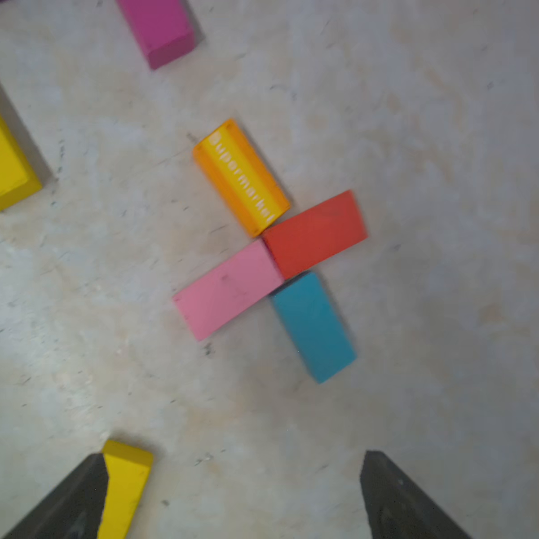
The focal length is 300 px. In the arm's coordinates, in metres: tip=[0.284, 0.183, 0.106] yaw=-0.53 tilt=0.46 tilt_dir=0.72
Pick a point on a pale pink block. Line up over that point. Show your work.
Pale pink block: pixel (227, 290)
Where the gripper would land: (216, 365)
Offset right in the picture ≈ 0.005 m
Offset up in the picture ≈ 0.043 m
Picture right, in the arm's axes = (cos(yaw), sin(yaw)) = (cos(-0.53), sin(-0.53)) = (0.863, -0.506)
Picture up, in the arm's axes = (-sin(yaw), cos(yaw)) = (0.506, 0.863)
Move = offset right × picture right + offset up × picture up = 0.005 × (0.863, -0.506) + 0.043 × (0.506, 0.863) = (0.026, 0.035) m
Target = tip + move = (0.284, 0.183) + (0.026, 0.035) = (0.310, 0.218) m
Length of the move = √(0.026² + 0.035²) = 0.044 m
Lined up before moving (within 0.02 m)? 0.044 ≥ 0.02, so no
